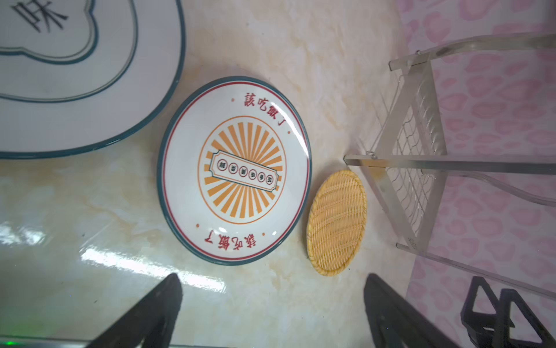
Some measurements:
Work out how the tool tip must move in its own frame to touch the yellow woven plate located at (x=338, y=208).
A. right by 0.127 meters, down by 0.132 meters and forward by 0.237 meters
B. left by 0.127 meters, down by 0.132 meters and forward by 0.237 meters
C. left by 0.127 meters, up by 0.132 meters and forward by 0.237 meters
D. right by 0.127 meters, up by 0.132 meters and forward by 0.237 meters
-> A
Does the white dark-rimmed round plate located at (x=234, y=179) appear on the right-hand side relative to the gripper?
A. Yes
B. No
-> B
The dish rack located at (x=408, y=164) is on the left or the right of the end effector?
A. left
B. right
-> B
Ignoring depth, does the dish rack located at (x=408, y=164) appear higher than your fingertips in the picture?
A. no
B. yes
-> B
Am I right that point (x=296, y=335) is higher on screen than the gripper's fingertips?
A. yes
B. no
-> B
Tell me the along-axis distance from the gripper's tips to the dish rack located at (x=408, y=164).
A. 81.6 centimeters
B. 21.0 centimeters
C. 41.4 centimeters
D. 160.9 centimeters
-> B
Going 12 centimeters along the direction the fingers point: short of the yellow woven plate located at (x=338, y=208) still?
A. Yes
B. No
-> A
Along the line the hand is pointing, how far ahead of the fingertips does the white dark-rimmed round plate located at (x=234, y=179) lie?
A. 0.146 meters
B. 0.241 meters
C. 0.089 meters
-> A
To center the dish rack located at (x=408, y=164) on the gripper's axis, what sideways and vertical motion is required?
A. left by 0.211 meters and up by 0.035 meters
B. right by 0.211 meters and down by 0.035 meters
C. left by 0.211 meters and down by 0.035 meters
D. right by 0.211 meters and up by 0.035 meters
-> B
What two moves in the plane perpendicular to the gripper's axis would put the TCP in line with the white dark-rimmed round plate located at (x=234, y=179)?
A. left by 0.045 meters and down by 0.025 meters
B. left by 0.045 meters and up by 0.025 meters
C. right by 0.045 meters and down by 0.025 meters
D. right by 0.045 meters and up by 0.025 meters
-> A
